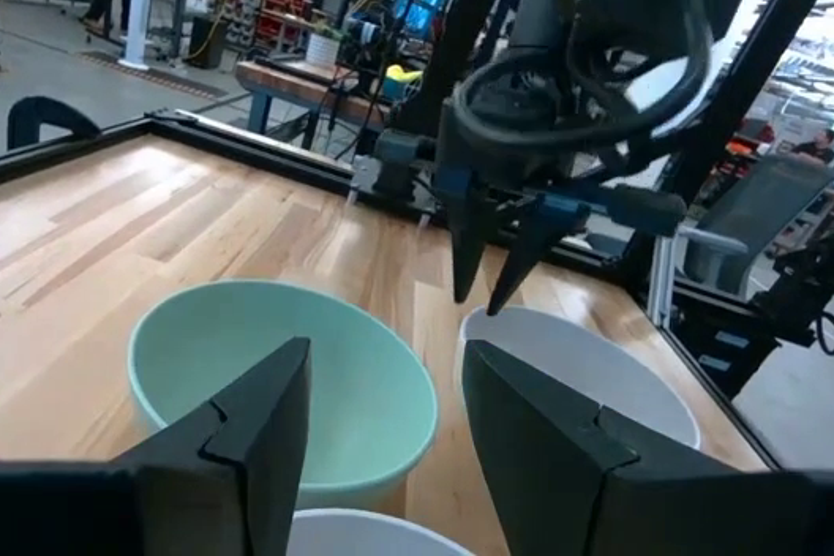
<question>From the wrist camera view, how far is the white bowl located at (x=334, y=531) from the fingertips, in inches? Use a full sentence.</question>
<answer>Measured at the fingertips, my distance to the white bowl located at (x=334, y=531) is 4.0 in.</answer>
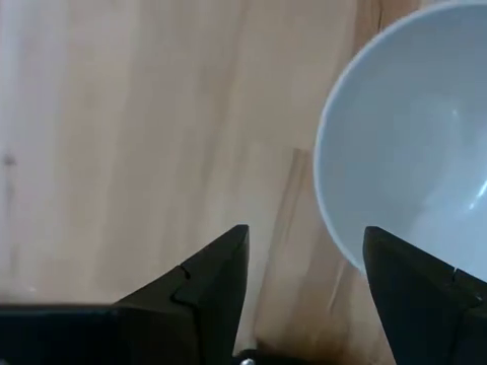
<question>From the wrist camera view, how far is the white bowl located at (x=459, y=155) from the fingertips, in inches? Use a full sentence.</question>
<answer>Measured at the fingertips, my distance to the white bowl located at (x=459, y=155) is 5.9 in.</answer>
